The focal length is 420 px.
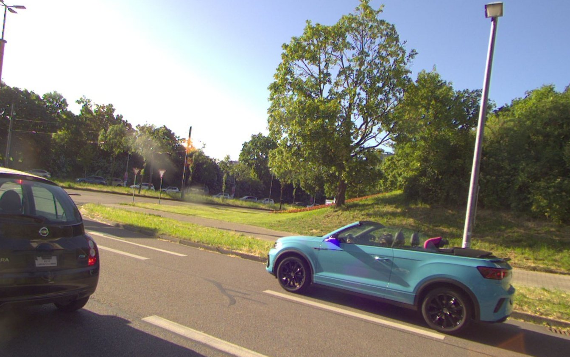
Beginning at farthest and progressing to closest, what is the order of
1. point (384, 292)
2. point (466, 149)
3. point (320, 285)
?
point (466, 149)
point (320, 285)
point (384, 292)

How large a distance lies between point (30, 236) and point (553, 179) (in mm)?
20586

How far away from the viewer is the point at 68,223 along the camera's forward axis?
4262 millimetres

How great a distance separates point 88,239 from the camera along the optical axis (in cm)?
450

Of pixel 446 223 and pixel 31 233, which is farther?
pixel 446 223

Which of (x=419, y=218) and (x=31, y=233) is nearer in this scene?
(x=31, y=233)

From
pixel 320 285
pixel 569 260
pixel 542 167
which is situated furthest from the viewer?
pixel 542 167

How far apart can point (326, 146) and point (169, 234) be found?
1204 cm

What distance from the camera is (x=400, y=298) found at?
6.74 metres

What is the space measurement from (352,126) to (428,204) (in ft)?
19.2

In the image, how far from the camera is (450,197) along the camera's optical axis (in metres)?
21.5

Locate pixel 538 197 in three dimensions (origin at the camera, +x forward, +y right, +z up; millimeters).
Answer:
(18723, 10566, -823)

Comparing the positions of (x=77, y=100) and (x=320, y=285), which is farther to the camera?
(x=77, y=100)

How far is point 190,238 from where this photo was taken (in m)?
12.7

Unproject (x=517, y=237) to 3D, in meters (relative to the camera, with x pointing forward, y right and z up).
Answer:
(17.32, 9.04, -2.25)

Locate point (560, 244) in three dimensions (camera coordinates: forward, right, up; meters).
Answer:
(16.41, 10.05, -2.37)

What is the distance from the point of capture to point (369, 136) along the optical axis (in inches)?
976

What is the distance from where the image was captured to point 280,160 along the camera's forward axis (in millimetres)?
22595

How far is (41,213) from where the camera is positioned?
4.01m

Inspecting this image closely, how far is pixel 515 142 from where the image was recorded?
2013 centimetres

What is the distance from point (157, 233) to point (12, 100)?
209ft

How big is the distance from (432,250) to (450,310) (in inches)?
65.5

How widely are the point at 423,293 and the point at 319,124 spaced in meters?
14.0
